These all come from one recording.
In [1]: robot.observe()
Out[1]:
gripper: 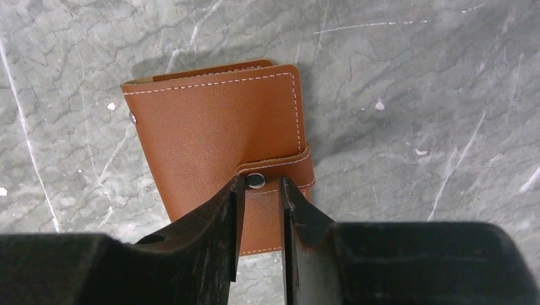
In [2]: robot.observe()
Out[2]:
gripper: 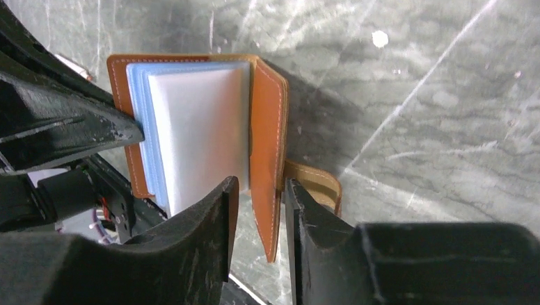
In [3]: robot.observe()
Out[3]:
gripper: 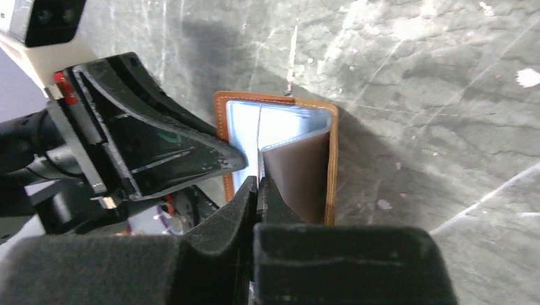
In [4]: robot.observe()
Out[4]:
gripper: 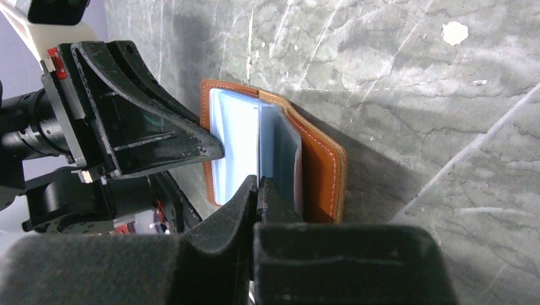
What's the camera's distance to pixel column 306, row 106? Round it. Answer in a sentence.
The depth is 15 cm.
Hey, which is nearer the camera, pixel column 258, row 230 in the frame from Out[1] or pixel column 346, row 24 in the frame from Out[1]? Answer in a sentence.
The closer one is pixel column 346, row 24 in the frame from Out[1].
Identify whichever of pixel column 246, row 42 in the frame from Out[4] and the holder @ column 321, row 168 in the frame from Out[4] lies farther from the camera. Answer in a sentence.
I think pixel column 246, row 42 in the frame from Out[4].
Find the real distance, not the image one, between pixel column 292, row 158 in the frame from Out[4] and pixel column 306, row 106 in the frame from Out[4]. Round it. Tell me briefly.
Close to 3 cm.
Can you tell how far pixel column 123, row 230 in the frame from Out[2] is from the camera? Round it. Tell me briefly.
Depth: 42 cm.
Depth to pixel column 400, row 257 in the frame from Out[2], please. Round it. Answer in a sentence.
I'd say 3 cm.
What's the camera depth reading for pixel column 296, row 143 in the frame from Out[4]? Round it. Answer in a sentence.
It's 15 cm away.
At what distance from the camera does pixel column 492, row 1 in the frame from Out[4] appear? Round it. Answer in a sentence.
The camera is 8 cm from pixel column 492, row 1 in the frame from Out[4].
